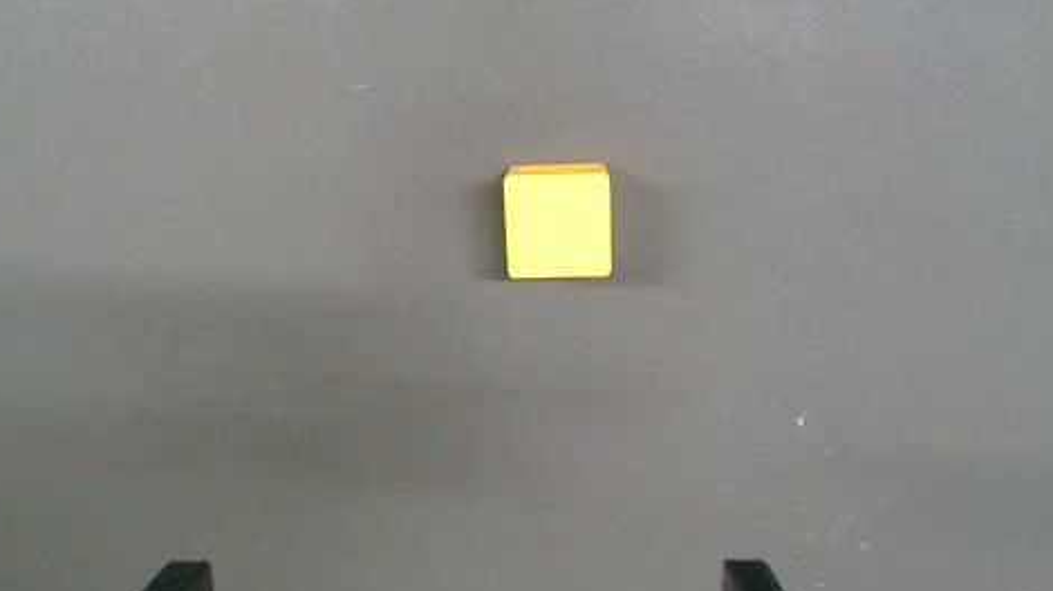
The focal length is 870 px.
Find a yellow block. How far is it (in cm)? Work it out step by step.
Pixel: (558, 202)
Edges: (557, 164), (557, 276)
Span in pixels = 276 - 164 = 112 px
Real span ≈ 5.4 cm
Distance = focal length · real span / span in pixels = 870 · 5.4 / 112 = 41.9 cm
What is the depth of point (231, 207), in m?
0.469
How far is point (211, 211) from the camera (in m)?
0.470
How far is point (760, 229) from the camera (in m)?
0.456
